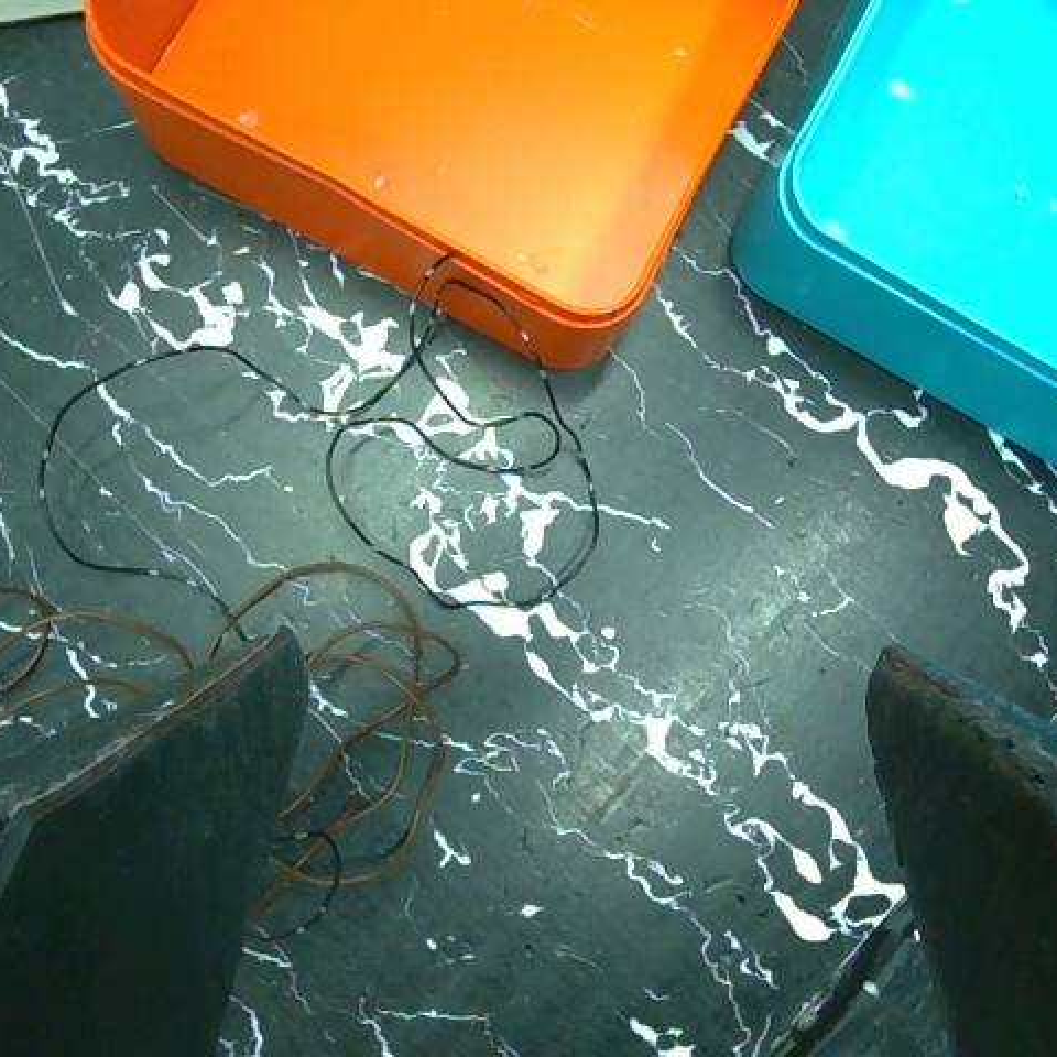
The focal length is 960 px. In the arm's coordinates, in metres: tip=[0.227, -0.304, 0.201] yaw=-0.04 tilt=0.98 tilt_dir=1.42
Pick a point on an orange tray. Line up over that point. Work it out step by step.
Orange tray: at (382, 232)
Spot straight below the gripper: (491, 639)
Offset right in the picture ≈ -0.039 m
Offset up in the picture ≈ 0.126 m
Picture right, in the arm's axes = (cos(yaw), sin(yaw)) = (cos(-0.04), sin(-0.04)) = (0.999, -0.040)
Picture up, in the arm's axes = (-sin(yaw), cos(yaw)) = (0.040, 0.999)
Move = offset right × picture right + offset up × picture up = -0.039 × (0.999, -0.040) + 0.126 × (0.040, 0.999) = (-0.034, 0.127) m
Target = tip + move = (0.227, -0.304) + (-0.034, 0.127) = (0.193, -0.177) m
Distance to move = √((-0.034)² + 0.127²) = 0.131 m
Already lined up (within 0.02 m)? 0.131 ≥ 0.02, so no
